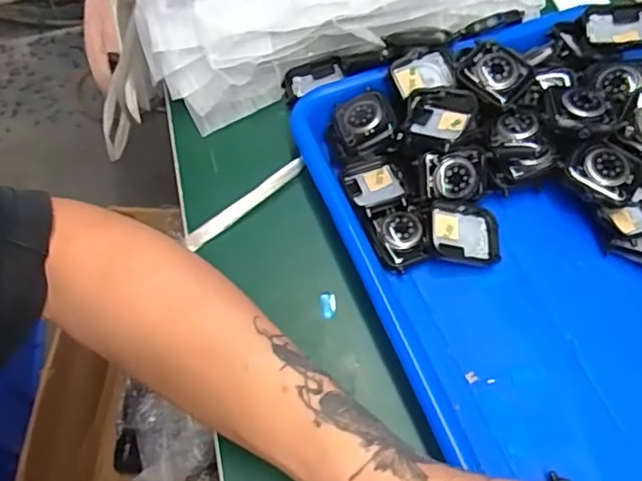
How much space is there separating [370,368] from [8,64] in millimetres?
1488

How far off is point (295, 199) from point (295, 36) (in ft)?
0.350

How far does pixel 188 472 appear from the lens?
3.047 feet

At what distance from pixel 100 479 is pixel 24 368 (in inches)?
8.62

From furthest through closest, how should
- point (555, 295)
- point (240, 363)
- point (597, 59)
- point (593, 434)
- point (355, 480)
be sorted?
point (597, 59) > point (555, 295) > point (593, 434) > point (240, 363) > point (355, 480)

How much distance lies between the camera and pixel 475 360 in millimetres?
324

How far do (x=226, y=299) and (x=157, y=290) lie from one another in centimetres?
3.4

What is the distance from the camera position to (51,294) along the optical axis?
1.016 ft

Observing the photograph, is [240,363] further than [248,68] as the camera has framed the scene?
No

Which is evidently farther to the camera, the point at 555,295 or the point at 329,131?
the point at 329,131

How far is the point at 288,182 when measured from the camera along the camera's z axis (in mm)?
385

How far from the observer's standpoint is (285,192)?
0.386 metres

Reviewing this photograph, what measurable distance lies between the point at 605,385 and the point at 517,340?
0.051m

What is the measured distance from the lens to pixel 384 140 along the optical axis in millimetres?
370

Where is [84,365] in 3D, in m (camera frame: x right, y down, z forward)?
(-0.362, 0.192, 0.887)

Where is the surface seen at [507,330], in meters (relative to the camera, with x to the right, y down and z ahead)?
(0.105, 0.051, 0.334)

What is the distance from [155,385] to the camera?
0.295m

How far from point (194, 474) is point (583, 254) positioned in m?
0.778

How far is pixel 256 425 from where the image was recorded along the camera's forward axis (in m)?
0.256

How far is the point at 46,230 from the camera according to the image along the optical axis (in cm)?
30.2

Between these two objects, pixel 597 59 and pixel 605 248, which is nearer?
pixel 605 248

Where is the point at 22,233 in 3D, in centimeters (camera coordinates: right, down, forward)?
(-15.0, -0.3, 29.5)

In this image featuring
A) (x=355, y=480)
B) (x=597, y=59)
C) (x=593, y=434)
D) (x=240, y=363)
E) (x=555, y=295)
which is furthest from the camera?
(x=597, y=59)
